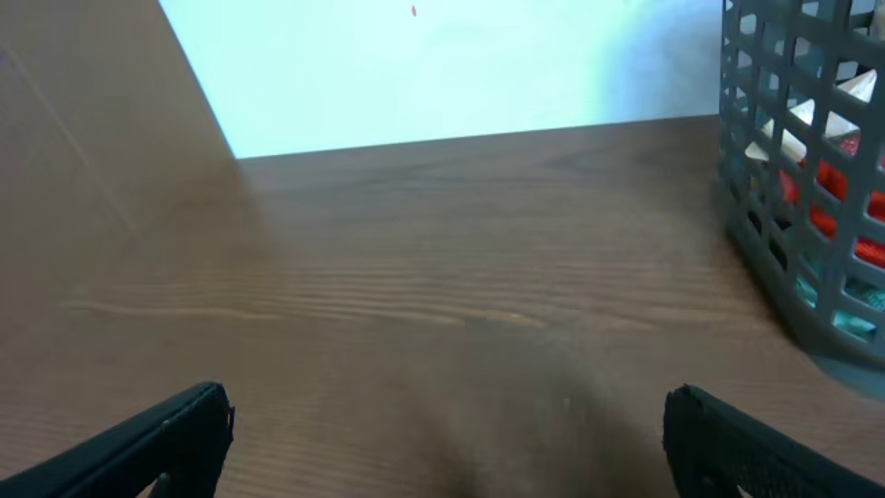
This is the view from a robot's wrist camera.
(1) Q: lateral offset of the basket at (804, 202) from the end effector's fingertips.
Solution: 18.3 cm right
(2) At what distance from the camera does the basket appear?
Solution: approximately 22.7 cm
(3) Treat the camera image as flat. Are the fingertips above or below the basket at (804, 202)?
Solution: below
